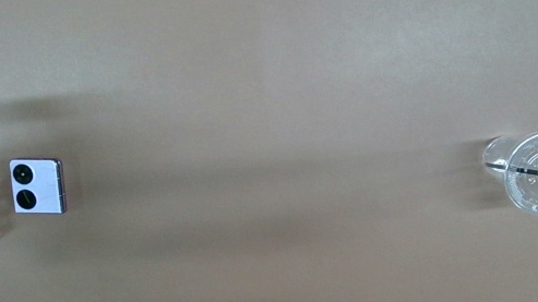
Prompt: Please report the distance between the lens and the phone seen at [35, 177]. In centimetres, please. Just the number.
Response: 64.9

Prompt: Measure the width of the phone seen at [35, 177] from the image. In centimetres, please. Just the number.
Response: 8.2

